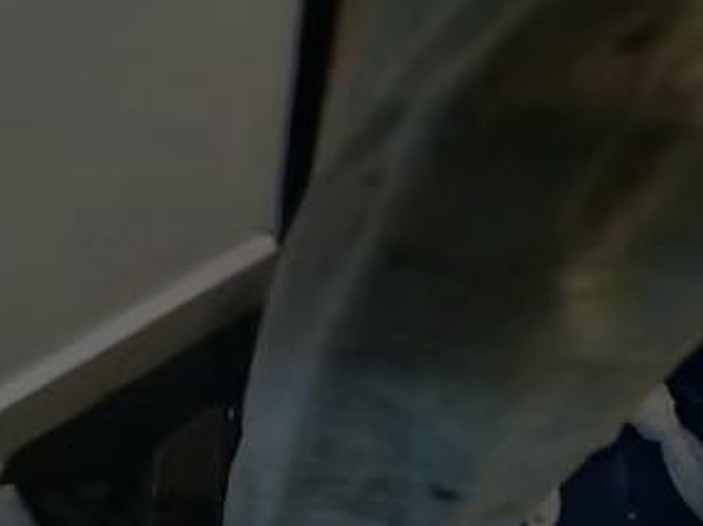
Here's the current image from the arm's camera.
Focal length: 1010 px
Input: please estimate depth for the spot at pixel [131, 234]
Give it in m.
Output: 0.488 m
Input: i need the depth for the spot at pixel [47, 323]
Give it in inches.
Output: 19.5 in
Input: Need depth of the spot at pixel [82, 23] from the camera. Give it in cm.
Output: 36.8 cm
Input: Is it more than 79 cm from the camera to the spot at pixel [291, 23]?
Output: No
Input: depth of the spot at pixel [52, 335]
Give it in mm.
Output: 506 mm
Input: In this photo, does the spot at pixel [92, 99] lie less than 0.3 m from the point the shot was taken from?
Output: No
